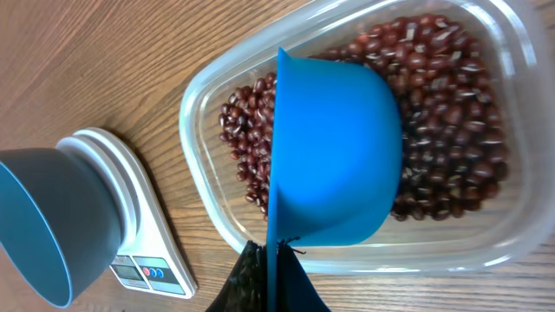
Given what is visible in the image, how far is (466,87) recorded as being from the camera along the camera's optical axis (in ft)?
0.36

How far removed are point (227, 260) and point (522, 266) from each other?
236 millimetres

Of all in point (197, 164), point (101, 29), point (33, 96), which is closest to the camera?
point (197, 164)

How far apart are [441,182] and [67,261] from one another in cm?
27.8

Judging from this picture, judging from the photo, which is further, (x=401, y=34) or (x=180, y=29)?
(x=180, y=29)

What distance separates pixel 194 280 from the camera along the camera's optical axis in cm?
33.2

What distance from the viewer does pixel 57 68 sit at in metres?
0.34

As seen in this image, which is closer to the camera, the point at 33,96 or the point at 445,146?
the point at 445,146

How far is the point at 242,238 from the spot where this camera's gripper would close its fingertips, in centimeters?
7.7

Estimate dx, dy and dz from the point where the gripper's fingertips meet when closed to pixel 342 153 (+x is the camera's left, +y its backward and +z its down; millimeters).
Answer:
(-24, -4, -35)

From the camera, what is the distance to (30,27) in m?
0.34

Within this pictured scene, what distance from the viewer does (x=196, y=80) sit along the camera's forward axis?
0.14 metres

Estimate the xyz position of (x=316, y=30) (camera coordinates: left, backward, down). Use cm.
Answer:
(-1.8, -11.8, -5.2)

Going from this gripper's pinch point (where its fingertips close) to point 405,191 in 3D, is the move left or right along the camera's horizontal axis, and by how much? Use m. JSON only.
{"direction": "right", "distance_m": 0.063}

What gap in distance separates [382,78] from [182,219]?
0.845ft

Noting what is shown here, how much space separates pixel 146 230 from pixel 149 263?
53 mm

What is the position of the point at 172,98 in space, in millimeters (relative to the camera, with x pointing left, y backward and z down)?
(95, -259, -52)

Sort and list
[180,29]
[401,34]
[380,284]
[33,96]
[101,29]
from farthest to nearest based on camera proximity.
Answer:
[33,96]
[101,29]
[180,29]
[380,284]
[401,34]

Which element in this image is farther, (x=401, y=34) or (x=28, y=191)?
(x=28, y=191)

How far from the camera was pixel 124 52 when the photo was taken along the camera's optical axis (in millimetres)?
273

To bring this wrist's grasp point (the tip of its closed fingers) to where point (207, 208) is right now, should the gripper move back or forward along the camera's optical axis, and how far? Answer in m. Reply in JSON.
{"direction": "forward", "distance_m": 0.072}

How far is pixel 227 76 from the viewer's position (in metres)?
0.14

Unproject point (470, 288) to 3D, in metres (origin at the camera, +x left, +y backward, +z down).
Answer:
(-0.126, -0.179, 0.086)

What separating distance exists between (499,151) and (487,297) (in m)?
0.12

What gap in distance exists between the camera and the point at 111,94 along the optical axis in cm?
30.3

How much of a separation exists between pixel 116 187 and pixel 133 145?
5.2 centimetres

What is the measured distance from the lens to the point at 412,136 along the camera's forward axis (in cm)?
13.0
